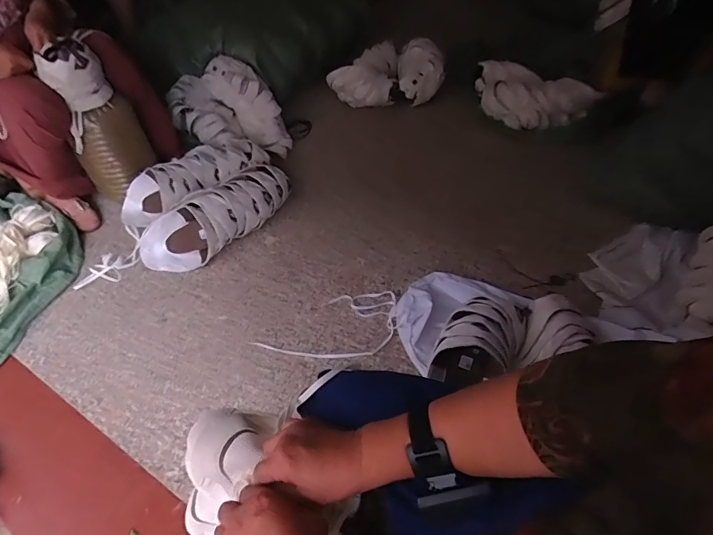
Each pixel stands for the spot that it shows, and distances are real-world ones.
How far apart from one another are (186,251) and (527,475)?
3.577 feet

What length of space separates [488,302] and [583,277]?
0.298m

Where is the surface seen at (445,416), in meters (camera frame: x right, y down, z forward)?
(0.079, 0.133, 0.395)

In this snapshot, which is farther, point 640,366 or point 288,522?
point 288,522

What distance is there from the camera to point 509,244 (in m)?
1.200

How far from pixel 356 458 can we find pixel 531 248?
96.2cm

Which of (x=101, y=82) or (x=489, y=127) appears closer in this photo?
(x=101, y=82)

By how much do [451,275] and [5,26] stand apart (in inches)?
54.31

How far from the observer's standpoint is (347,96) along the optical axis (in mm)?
1643

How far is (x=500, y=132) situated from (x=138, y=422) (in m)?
1.258

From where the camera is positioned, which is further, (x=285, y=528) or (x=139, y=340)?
(x=139, y=340)

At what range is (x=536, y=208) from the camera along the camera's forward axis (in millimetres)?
1158

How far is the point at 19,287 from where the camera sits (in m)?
1.188

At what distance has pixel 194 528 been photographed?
55.5cm

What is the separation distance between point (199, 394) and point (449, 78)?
120.9 cm

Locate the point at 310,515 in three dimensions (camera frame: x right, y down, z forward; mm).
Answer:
(-41, 220, 394)

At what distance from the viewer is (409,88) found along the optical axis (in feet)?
4.951

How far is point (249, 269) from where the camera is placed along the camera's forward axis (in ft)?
3.953

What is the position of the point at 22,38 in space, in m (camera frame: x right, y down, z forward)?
(-0.914, -0.626, 1.216)

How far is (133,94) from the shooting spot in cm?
131.0

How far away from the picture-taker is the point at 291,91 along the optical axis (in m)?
1.601

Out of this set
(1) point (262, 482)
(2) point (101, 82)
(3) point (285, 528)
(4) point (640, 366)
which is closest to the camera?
(4) point (640, 366)

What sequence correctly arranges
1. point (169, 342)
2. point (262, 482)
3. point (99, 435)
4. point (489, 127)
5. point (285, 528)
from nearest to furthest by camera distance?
point (285, 528), point (262, 482), point (99, 435), point (169, 342), point (489, 127)
